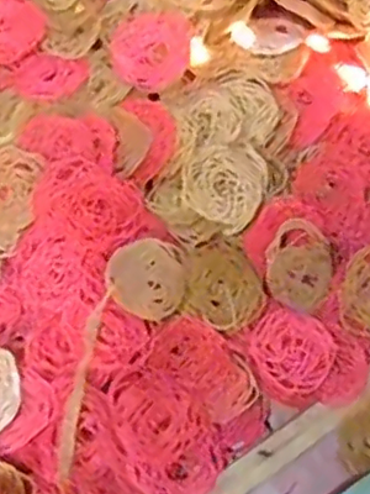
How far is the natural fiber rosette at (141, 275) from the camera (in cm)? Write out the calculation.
Edge pixels: (148, 237), (148, 322)
Real span: about 6.3 cm
Span in pixels = 322 - 237 = 85 px
Focal length: about 700 px
Distance = focal length * real span / span in pixels = 700 * 6.3 / 85 = 51.9 cm
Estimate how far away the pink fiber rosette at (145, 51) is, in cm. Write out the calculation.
Edge pixels: (108, 51), (190, 51)
Real span: about 6.8 cm
Span in pixels = 190 - 108 = 82 px
Distance = focal length * real span / span in pixels = 700 * 6.8 / 82 = 58.0 cm
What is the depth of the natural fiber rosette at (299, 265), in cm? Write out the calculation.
Edge pixels: (300, 217), (300, 312)
Real span: about 7.4 cm
Span in pixels = 312 - 217 = 95 px
Distance = focal length * real span / span in pixels = 700 * 7.4 / 95 = 54.5 cm
